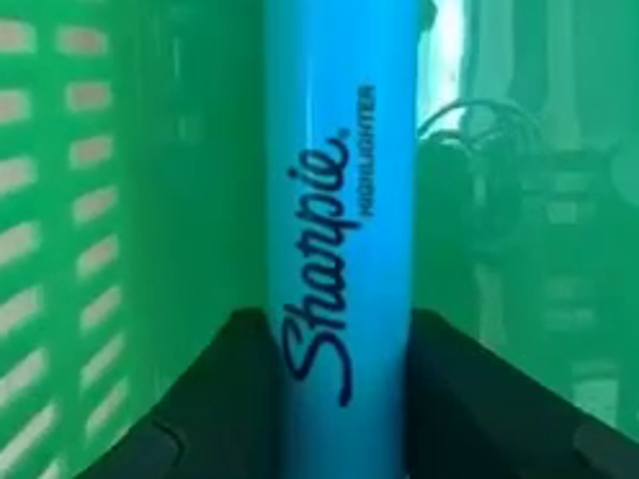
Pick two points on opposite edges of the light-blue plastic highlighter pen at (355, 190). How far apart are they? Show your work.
Actual span ~ 1.6 cm
Opposite edges: (269, 190), (413, 190)
Apparent span = 413 - 269 = 144 px
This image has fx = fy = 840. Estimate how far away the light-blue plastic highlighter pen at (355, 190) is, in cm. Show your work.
Depth = focal length * actual span / apparent span = 840 * 1.6 / 144 = 9.3 cm
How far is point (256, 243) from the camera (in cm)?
12.5
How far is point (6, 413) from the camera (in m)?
0.129
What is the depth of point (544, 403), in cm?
7.8
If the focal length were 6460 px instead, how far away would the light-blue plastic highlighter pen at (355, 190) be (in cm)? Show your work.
Depth = focal length * actual span / apparent span = 6460 * 1.6 / 144 = 71.8 cm
